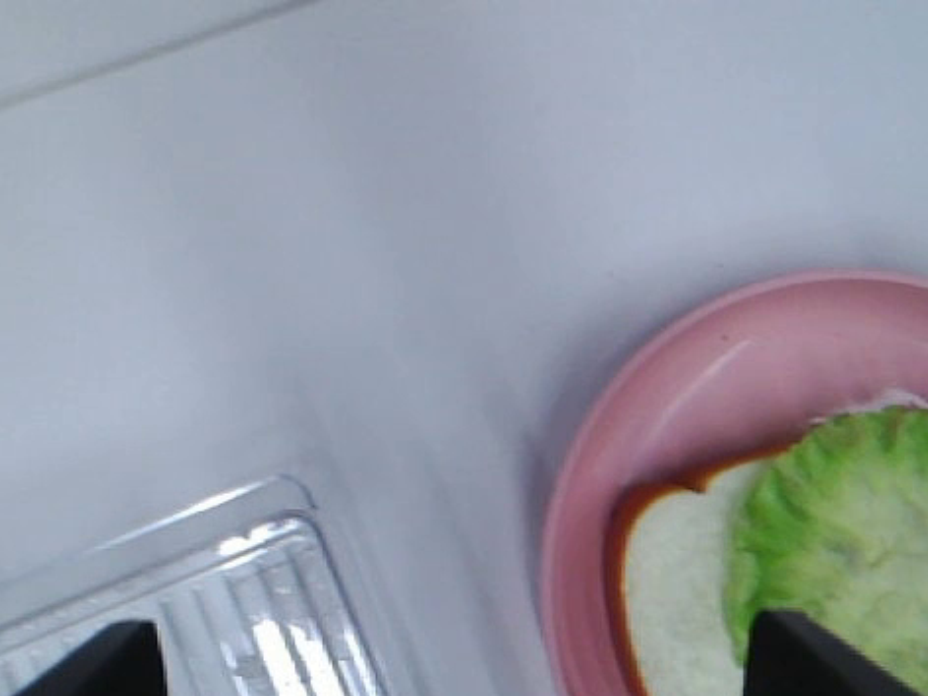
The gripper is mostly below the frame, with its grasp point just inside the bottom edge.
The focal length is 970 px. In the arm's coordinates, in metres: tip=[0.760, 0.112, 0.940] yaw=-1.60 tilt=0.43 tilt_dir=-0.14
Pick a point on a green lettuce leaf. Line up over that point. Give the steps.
Green lettuce leaf: pixel (899, 525)
Spot straight below the gripper: (406, 564)
Offset right in the picture ≈ 0.155 m
Offset up in the picture ≈ 0.017 m
Picture right, in the arm's axes = (cos(yaw), sin(yaw)) = (cos(-1.60), sin(-1.60)) = (-0.029, -1.000)
Picture up, in the arm's axes = (-sin(yaw), cos(yaw)) = (1.000, -0.029)
Move = offset right * picture right + offset up * picture up = 0.155 * (-0.029, -1.000) + 0.017 * (1.000, -0.029) = (0.013, -0.155) m
New position = tip + move = (0.760, 0.112) + (0.013, -0.155) = (0.773, -0.043) m
Distance to move = sqrt(0.013^2 + (-0.155)^2) = 0.156 m
Lined up already (within 0.02 m)? 0.156 >= 0.02, so no
